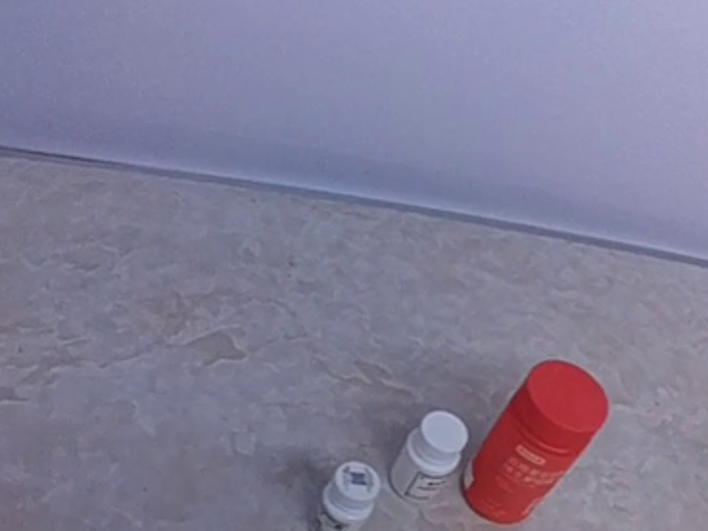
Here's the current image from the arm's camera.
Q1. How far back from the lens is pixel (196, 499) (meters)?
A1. 0.371 m

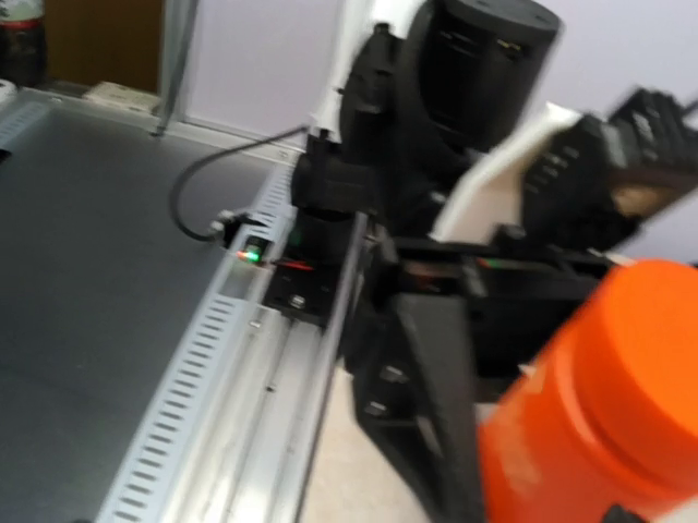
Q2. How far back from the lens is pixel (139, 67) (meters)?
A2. 1.233 m

